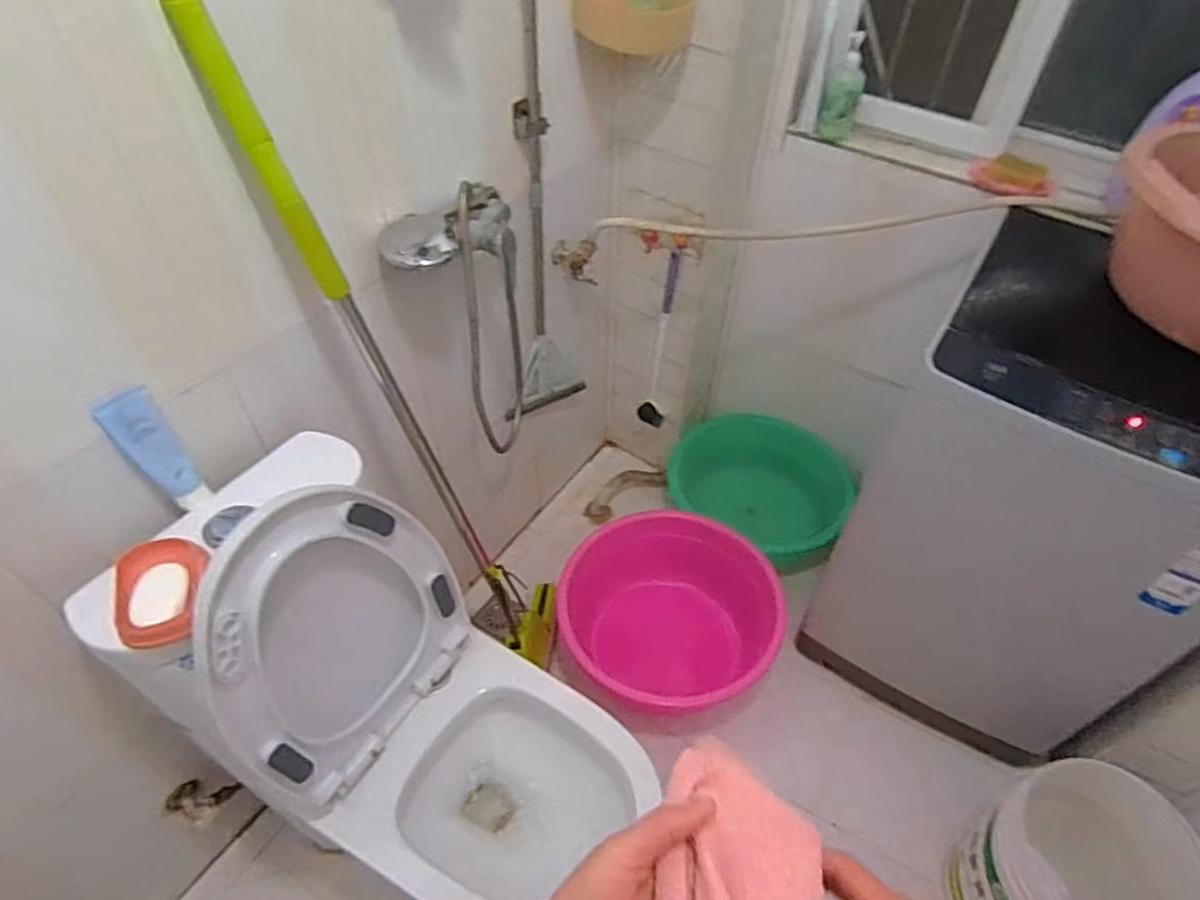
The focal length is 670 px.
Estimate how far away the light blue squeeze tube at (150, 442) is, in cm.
78.2
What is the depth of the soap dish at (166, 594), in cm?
73.9
